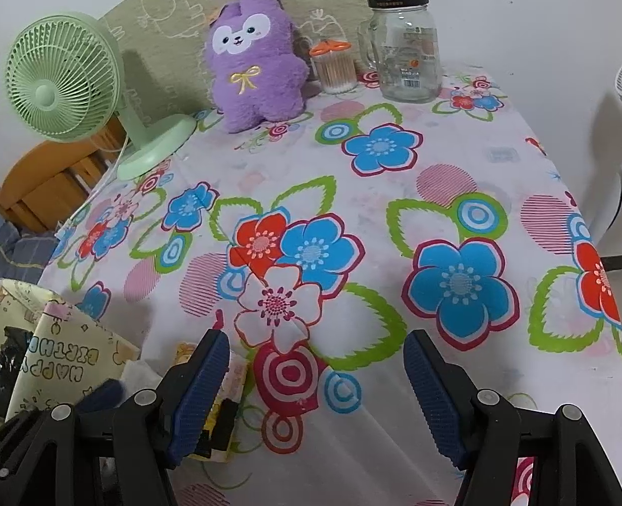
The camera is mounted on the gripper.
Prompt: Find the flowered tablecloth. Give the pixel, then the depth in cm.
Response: <419, 192>, 25 cm

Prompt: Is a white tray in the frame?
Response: no

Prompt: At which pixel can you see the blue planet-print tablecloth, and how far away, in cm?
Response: blue planet-print tablecloth not found

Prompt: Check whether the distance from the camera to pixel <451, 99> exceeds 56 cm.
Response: no

